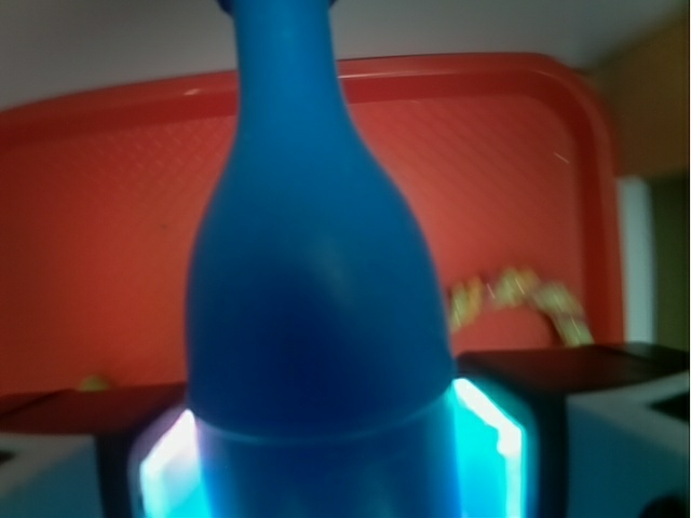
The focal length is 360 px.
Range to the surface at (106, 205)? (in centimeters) around 22.4cm
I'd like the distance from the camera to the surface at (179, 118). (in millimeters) around 221mm
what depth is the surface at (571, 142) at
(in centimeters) around 22.5cm
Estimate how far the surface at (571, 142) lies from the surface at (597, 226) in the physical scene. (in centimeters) around 5.7cm
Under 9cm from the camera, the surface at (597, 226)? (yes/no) no
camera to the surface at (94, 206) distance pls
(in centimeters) around 22.4cm
